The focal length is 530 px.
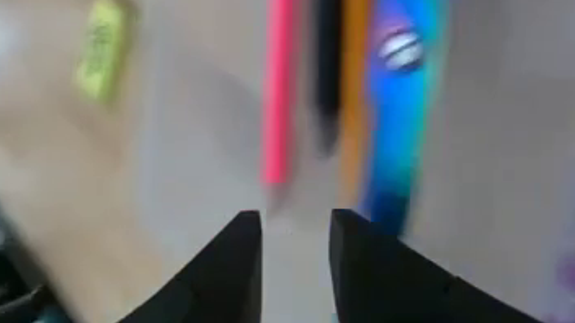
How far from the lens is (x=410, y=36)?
117 mm

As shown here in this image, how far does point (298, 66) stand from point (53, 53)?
0.511 feet

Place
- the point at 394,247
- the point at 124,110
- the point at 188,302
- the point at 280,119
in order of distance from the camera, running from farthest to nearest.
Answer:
the point at 124,110 → the point at 280,119 → the point at 394,247 → the point at 188,302

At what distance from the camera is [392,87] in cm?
11.9

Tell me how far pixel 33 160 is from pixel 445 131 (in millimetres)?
240

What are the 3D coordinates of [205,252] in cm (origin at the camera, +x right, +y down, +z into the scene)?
(-1.3, 1.4, 8.4)

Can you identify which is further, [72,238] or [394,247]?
[72,238]

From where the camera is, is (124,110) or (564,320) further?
(124,110)

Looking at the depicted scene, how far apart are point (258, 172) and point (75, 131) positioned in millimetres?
121

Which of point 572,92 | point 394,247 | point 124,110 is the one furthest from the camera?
point 124,110

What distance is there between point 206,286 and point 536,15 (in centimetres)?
10.4

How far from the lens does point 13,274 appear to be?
0.971 feet

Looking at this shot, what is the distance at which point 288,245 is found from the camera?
18.9 centimetres

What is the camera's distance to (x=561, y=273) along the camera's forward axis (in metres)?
0.136

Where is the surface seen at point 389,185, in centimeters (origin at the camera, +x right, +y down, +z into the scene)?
(2.3, 0.5, 12.2)

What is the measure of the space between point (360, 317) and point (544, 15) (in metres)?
0.087

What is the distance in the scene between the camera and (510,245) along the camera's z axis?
14.3cm

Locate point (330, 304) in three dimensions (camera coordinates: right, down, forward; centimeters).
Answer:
(1.4, 4.8, 18.3)

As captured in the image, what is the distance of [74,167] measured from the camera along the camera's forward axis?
0.882ft

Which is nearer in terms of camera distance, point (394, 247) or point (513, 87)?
point (394, 247)

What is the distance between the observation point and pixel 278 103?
0.176 m

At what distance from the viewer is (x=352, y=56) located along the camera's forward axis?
153mm

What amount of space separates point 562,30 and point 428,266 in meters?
0.077
